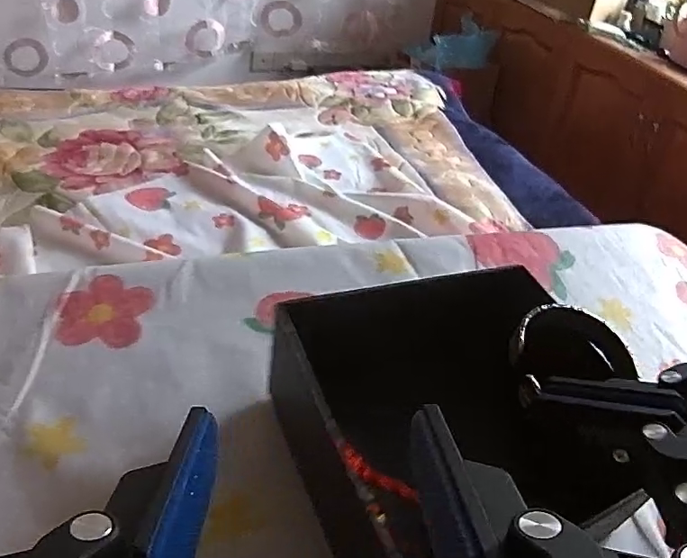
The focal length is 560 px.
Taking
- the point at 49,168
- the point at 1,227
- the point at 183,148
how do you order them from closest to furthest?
the point at 1,227, the point at 49,168, the point at 183,148

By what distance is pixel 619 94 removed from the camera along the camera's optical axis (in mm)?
1370

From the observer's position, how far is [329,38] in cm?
194.7

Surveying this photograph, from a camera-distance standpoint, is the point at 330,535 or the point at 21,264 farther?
the point at 21,264

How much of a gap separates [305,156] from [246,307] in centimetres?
76.8

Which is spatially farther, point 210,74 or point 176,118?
point 210,74

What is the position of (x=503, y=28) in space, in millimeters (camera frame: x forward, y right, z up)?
(1738, 567, 872)

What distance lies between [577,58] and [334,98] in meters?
0.81

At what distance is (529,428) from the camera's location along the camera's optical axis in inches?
7.02

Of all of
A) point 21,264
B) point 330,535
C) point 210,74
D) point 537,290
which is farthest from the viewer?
point 210,74

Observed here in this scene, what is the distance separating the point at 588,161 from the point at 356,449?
5.071 ft

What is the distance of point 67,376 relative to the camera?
23.8 cm

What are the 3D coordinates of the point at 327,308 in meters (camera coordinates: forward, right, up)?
(0.223, -0.006, -0.012)

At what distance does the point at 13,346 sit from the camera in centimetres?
24.5

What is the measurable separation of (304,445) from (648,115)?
1.46 m

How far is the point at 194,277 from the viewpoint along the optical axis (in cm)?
30.5

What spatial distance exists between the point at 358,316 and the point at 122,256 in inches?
21.76

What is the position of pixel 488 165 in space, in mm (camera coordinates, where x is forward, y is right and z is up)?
(1107, 302, 235)

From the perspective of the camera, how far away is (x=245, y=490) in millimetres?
211

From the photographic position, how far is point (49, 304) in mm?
271

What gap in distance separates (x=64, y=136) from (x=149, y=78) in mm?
966

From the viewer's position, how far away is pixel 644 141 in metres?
1.32

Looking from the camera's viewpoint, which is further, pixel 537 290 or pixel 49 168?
pixel 49 168
